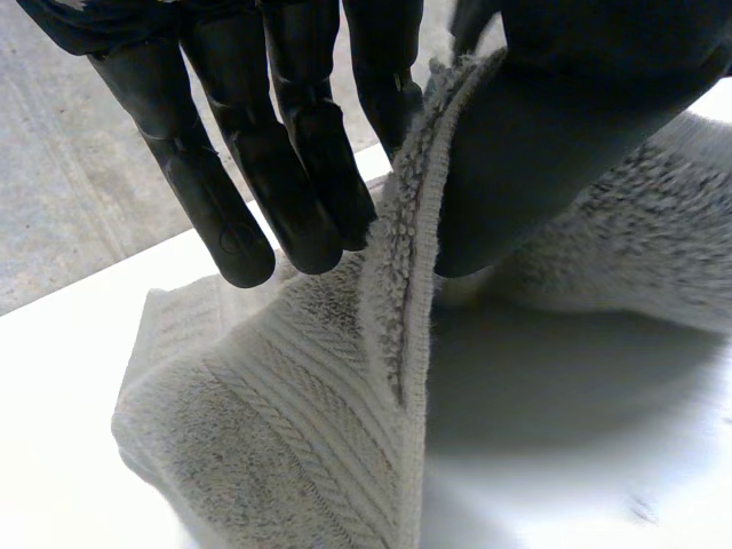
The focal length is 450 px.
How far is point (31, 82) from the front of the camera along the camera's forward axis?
21.35 inches

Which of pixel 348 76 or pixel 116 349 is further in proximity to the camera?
pixel 348 76

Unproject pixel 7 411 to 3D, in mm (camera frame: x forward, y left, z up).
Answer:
(304, 246, -91)

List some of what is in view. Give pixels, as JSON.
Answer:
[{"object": "grey terry towel", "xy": [296, 459]}]

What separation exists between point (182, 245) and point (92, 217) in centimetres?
12.8

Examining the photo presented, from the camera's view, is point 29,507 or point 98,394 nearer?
point 29,507

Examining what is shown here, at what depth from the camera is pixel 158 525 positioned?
181 millimetres

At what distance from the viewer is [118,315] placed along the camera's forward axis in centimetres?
42.1

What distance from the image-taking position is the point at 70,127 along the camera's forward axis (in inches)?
22.63

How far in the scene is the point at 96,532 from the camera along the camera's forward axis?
0.612 ft

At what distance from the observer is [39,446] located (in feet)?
0.83

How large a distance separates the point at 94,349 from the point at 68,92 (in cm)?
39.6

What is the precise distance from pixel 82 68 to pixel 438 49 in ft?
2.42

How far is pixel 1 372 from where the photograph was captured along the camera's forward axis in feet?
1.23

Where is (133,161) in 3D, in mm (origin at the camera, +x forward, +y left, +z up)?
(630, 330, 165)

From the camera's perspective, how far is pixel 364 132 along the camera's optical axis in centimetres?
90.7

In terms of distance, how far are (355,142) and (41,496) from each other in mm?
789
